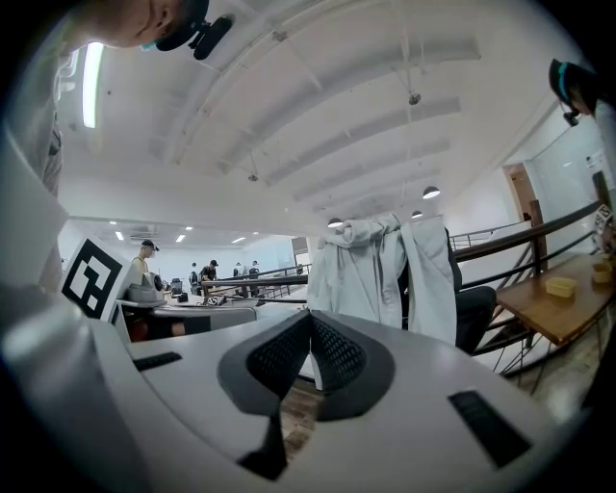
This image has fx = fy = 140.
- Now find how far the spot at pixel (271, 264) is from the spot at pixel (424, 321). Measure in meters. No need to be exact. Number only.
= 6.1
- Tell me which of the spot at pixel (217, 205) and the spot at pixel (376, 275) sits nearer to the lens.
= spot at pixel (376, 275)
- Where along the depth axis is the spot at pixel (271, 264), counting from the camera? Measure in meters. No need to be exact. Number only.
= 6.0
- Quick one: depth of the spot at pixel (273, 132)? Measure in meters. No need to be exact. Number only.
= 2.5
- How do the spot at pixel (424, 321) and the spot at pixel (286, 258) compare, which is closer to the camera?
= spot at pixel (424, 321)
